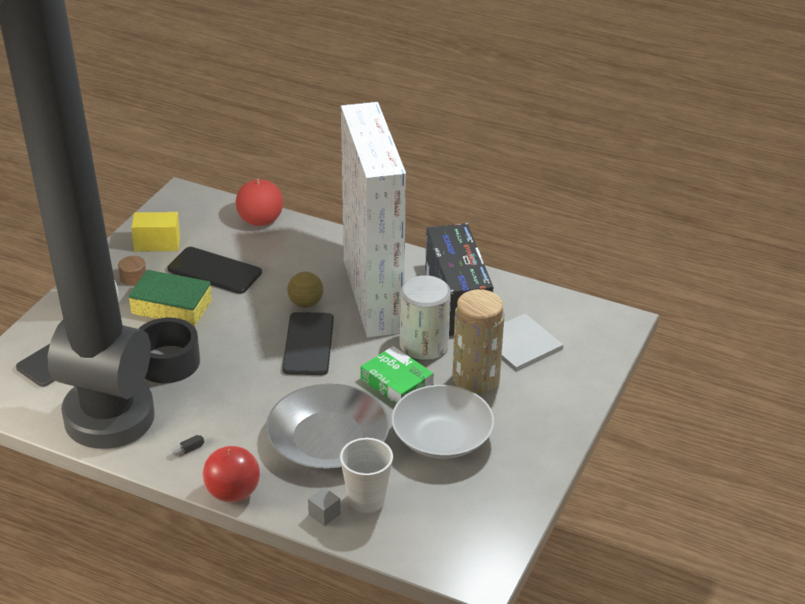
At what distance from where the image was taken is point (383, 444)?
187.8 centimetres

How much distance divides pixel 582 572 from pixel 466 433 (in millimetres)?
718

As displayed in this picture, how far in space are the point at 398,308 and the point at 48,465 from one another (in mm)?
1003

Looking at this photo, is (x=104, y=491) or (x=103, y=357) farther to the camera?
(x=104, y=491)

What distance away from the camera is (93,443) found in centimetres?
197.2

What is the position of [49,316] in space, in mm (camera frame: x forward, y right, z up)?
(2210, -549, -23)

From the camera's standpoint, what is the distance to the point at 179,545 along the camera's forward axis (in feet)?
8.693

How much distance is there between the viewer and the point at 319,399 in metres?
2.048

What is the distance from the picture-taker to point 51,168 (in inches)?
67.06

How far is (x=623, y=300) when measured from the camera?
127.76 inches

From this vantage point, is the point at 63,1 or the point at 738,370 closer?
the point at 63,1

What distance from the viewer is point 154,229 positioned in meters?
2.318

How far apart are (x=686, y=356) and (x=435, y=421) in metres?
1.211

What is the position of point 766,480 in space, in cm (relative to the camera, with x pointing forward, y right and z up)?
(279.9, 71.6, -35.2)

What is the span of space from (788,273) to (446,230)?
1.367 m

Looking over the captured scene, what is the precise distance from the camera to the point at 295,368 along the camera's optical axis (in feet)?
6.915

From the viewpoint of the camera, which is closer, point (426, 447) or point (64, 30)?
point (64, 30)

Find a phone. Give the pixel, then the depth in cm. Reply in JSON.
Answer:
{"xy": [308, 344], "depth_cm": 215.2}

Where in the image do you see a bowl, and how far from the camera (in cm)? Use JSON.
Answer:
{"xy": [442, 421], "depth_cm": 202.8}
